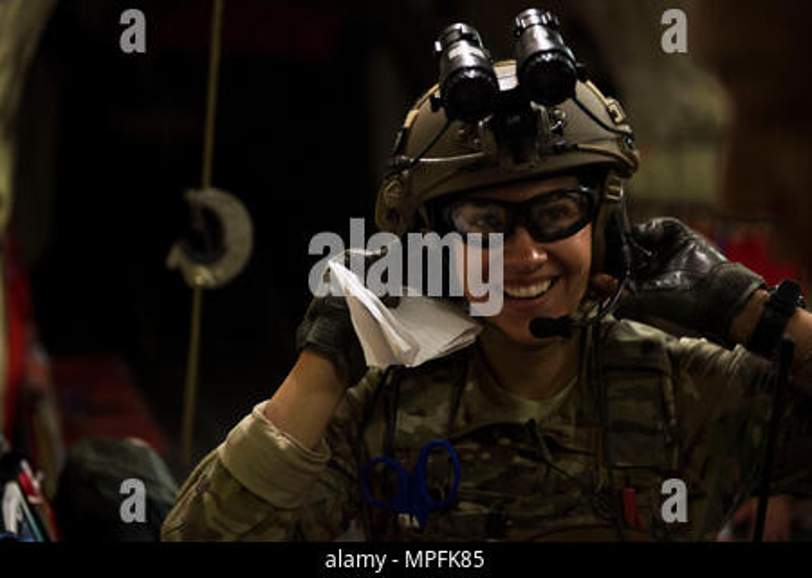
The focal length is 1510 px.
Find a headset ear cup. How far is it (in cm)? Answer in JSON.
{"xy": [610, 230], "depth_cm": 140.8}
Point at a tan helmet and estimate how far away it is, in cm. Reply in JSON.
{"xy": [500, 163], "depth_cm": 134.7}
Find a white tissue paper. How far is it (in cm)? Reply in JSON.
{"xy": [403, 324], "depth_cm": 137.9}
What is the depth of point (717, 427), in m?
1.423
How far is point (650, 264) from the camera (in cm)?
139.7
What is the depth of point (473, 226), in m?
1.370
